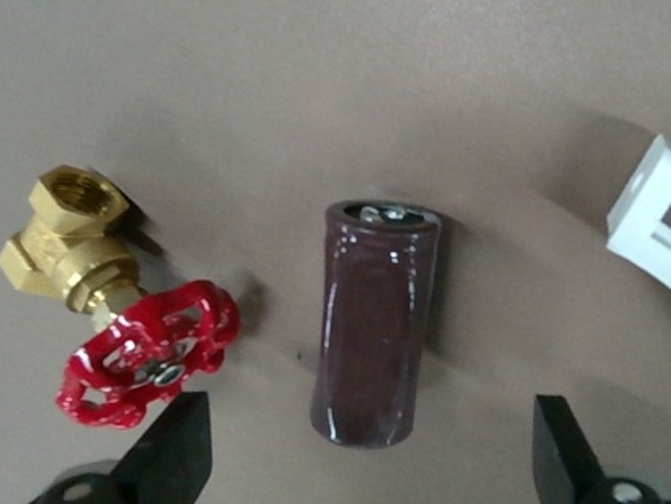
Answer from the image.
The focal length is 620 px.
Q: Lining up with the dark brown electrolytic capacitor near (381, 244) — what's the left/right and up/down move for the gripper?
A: 0.1 inches right and 2.0 inches up to line up with the dark brown electrolytic capacitor.
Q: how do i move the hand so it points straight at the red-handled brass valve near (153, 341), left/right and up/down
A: 2.2 inches left and 1.0 inches up in the end effector's frame.
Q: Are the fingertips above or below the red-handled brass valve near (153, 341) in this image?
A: The fingertips appear below the red-handled brass valve near (153, 341) in the image.
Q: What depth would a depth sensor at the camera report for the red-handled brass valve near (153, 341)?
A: The depth is 6.2 inches.
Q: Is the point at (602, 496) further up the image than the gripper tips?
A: No.
